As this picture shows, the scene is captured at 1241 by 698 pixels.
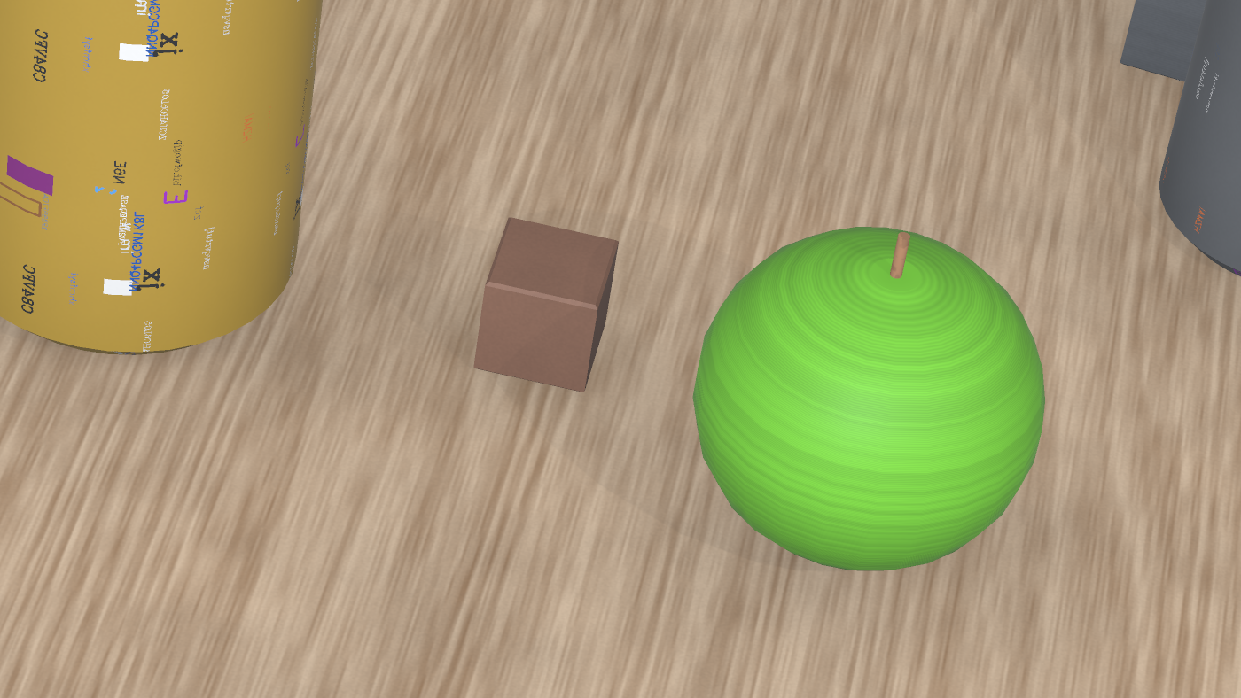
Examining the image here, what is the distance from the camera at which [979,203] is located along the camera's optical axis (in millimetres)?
1020

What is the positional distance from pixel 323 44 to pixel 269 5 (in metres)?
0.148

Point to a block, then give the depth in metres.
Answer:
[545,304], 0.935 metres

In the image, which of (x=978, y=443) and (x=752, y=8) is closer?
(x=978, y=443)

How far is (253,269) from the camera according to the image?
934 millimetres

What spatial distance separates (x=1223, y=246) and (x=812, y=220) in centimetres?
9.5

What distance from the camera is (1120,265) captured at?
1009 mm

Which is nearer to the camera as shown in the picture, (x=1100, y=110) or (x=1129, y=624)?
(x=1129, y=624)

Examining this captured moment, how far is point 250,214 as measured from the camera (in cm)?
92.2

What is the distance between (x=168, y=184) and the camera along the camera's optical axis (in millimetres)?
904

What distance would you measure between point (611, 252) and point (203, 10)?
0.118 meters

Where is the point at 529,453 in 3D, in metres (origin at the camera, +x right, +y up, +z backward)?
(-0.019, -0.022, -0.932)

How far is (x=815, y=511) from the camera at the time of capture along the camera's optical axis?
882 mm

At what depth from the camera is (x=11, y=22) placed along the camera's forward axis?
0.886 m

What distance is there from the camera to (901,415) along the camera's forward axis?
872 millimetres

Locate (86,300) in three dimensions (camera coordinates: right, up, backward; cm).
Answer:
(-11.3, 1.0, -92.2)

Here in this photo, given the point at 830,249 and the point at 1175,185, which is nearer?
the point at 830,249

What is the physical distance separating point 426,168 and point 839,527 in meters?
0.169
